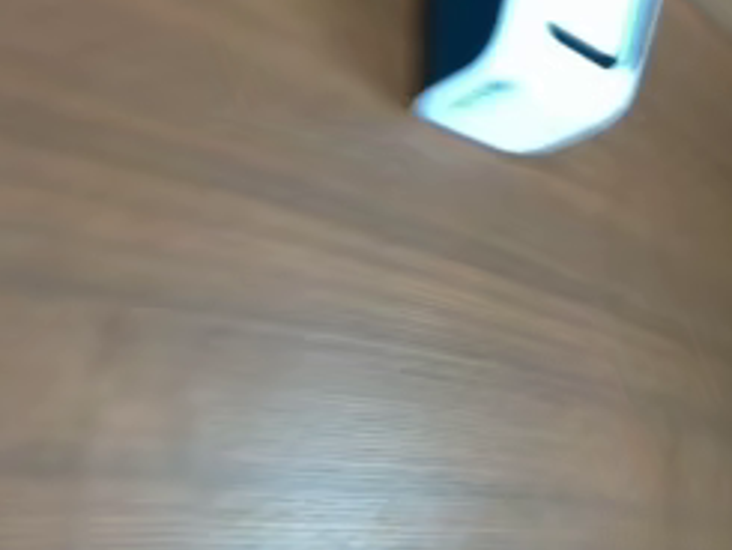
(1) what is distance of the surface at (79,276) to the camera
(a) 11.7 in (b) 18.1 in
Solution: a
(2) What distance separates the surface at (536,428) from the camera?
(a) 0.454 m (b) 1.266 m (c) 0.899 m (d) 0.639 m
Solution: a
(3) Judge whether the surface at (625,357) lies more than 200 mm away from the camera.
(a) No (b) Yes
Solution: b
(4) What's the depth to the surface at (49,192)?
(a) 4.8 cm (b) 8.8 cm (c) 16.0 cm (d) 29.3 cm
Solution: d
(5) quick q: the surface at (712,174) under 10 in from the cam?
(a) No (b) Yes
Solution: a
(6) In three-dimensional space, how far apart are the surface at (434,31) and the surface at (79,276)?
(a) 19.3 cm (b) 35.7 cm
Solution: a
